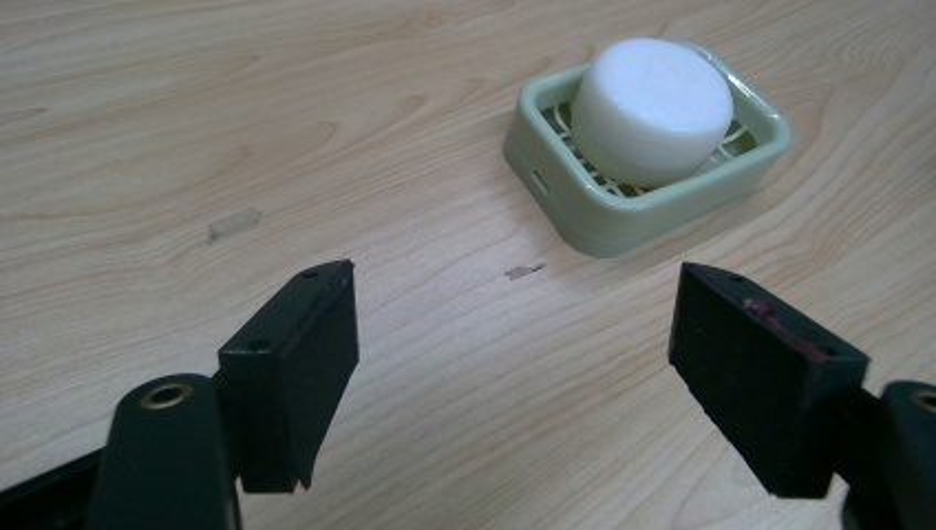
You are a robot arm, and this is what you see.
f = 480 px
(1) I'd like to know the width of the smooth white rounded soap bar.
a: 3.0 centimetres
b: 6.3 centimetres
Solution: b
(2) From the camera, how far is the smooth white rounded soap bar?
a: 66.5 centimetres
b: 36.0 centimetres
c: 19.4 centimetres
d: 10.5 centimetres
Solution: c
